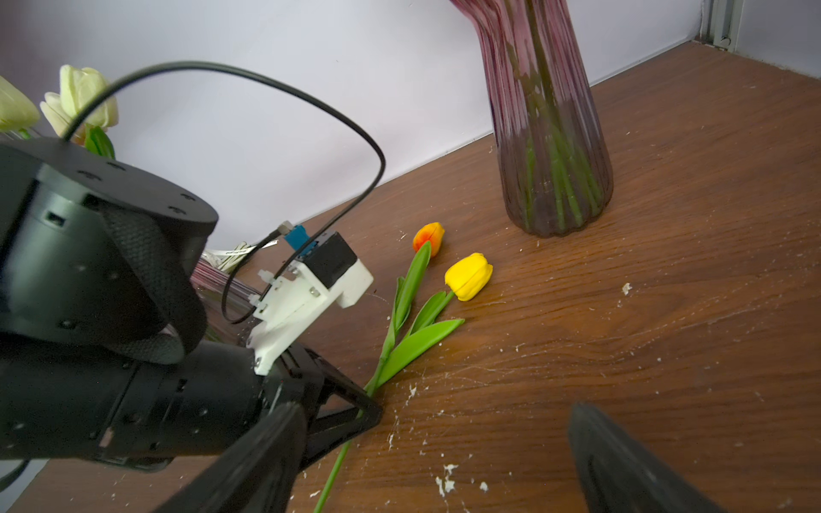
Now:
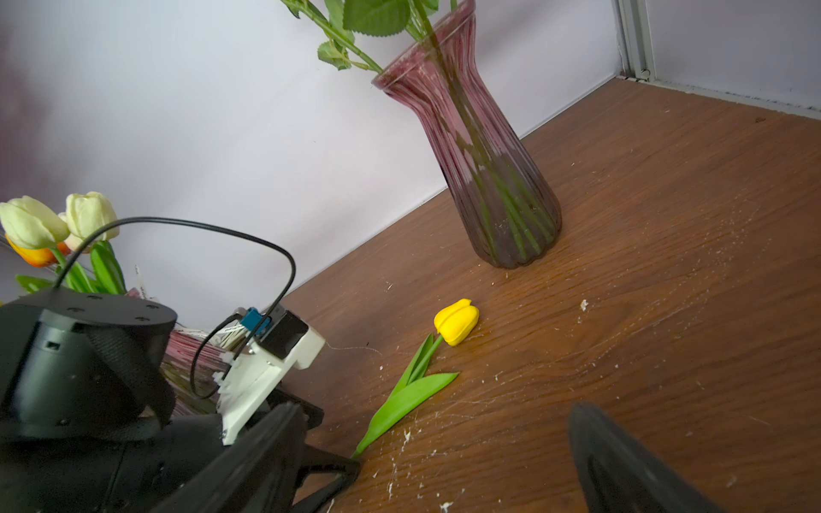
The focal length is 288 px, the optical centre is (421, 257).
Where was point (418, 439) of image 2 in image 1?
[425, 396]
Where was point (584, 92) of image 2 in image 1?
[651, 54]
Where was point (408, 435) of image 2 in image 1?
[414, 390]
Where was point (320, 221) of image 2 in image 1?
[333, 156]
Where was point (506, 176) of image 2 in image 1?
[568, 129]
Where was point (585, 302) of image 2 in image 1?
[628, 285]
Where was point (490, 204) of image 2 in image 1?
[542, 159]
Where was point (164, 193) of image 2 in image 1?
[165, 95]
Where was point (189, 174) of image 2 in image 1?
[193, 76]
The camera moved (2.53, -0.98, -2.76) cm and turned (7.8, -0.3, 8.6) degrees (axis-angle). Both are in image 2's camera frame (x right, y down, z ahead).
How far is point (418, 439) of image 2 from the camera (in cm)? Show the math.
In image 1: (425, 396)
Lens distortion: small, but non-square pixels can throw off triangulation
Depth ≈ 25.1 cm
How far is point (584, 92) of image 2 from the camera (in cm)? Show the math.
In image 1: (651, 54)
Lens distortion: small, but non-square pixels can throw off triangulation
Depth ≈ 50.0 cm
